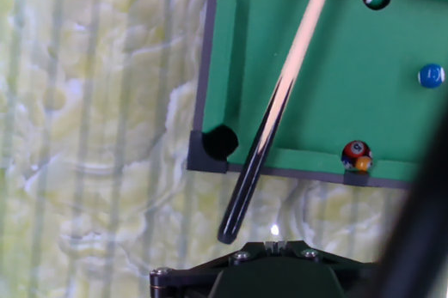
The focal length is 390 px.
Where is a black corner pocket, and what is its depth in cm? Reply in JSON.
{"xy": [220, 142], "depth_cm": 39.7}
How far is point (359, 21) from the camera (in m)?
0.412
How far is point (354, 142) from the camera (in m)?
0.435
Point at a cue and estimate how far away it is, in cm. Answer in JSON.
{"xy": [234, 216], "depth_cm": 37.0}
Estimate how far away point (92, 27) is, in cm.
43.8
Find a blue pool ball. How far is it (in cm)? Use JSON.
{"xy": [431, 74], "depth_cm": 39.8}
